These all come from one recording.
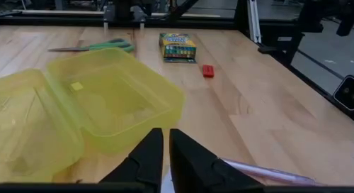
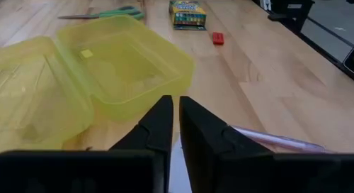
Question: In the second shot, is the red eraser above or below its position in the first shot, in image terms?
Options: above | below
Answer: above

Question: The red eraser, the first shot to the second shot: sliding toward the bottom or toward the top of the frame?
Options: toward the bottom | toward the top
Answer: toward the top

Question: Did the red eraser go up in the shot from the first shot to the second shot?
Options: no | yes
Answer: yes

